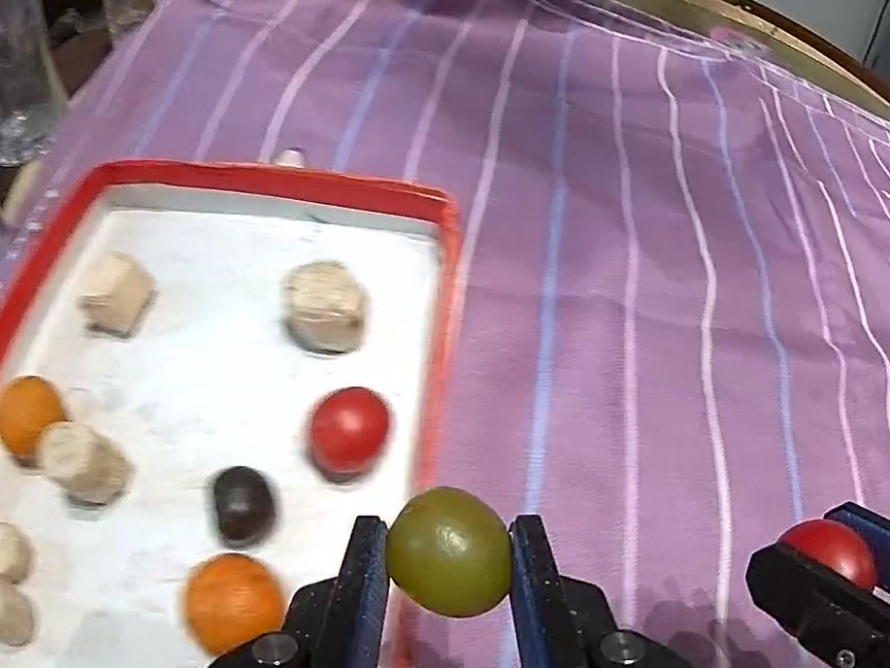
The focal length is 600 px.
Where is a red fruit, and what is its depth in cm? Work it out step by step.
Position in the image: (350, 431)
Endpoints: (330, 480), (363, 387)
Span in pixels = sqrt((363 - 330)^2 + (480 - 387)^2) = 99 px
True span ≈ 3.6 cm
Depth = focal length * true span / span in pixels = 600 * 3.6 / 99 = 21.8 cm
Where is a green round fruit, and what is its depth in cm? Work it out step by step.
Position in the image: (449, 551)
Endpoints: (449, 487), (449, 617)
Span in pixels = 617 - 487 = 130 px
True span ≈ 2.5 cm
Depth = focal length * true span / span in pixels = 600 * 2.5 / 130 = 11.5 cm
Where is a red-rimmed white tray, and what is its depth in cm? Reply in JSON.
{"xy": [442, 307], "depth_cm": 25.1}
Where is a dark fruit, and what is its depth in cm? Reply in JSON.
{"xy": [244, 505], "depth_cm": 19.2}
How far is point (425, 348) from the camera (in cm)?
25.9
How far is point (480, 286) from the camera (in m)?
0.28
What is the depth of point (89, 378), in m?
0.23
